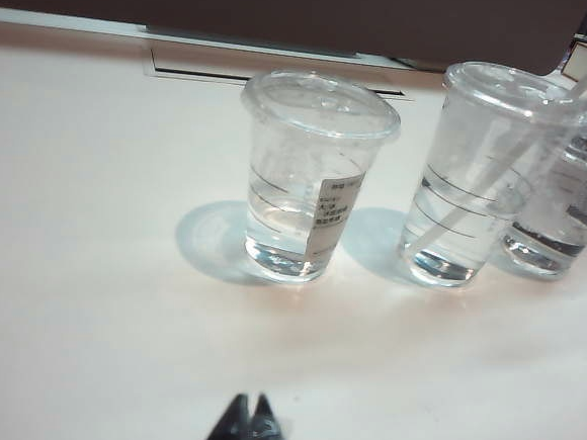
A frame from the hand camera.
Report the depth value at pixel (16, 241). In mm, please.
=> Approximately 303 mm
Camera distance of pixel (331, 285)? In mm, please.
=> Approximately 329 mm
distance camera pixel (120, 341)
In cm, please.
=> Approximately 25.6 cm
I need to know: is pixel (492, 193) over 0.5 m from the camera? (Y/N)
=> N
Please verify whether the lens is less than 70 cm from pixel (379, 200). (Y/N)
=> Y
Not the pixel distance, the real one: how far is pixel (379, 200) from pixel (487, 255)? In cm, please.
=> Approximately 12.6 cm
